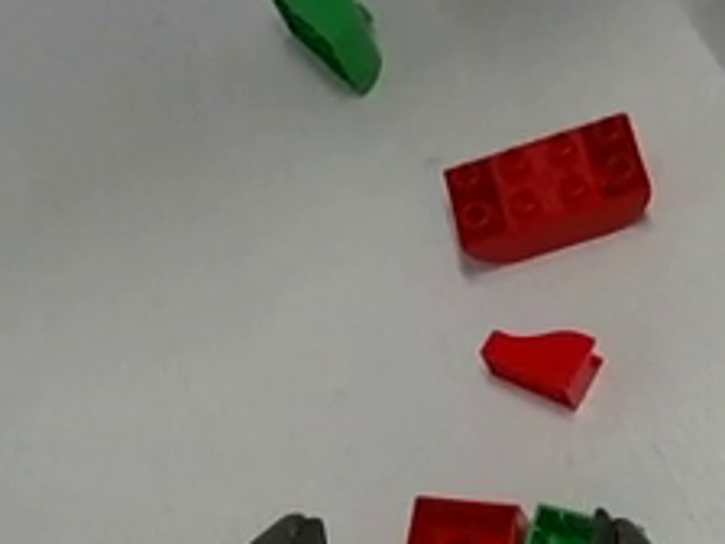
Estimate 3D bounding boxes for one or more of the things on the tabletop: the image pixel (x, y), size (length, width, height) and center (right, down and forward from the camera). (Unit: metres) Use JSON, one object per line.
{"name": "small red plastic piece", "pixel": [545, 195], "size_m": [0.062, 0.034, 0.021], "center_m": [0.063, -0.022, 0.416]}

